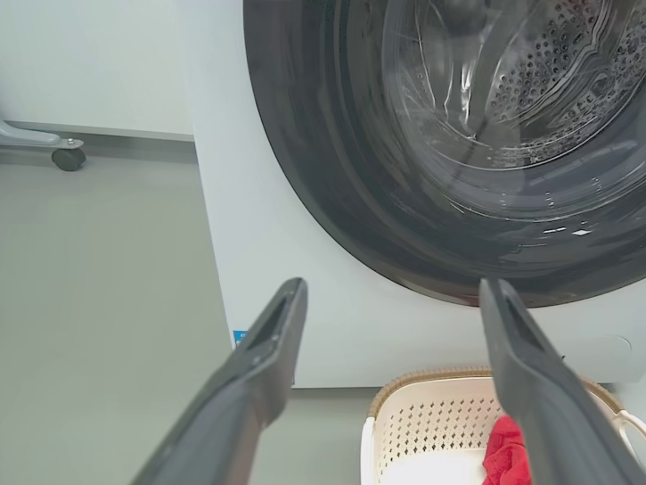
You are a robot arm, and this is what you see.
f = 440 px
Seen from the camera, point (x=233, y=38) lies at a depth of 350 millimeters.
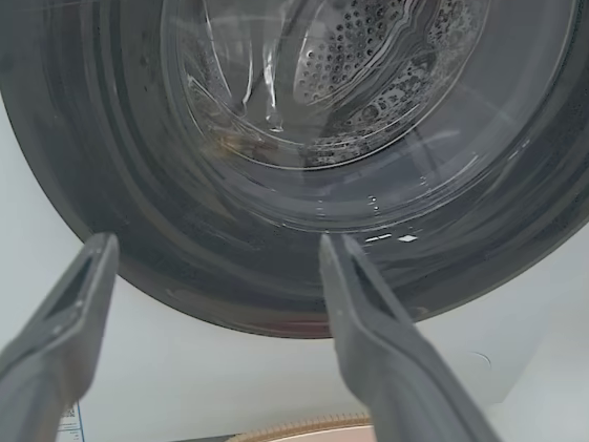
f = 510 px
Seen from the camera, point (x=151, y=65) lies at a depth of 326 millimeters.
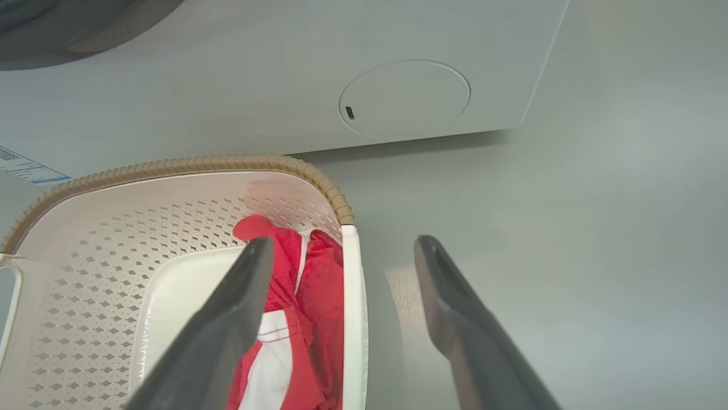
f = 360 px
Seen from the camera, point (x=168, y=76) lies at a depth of 272 millimeters.
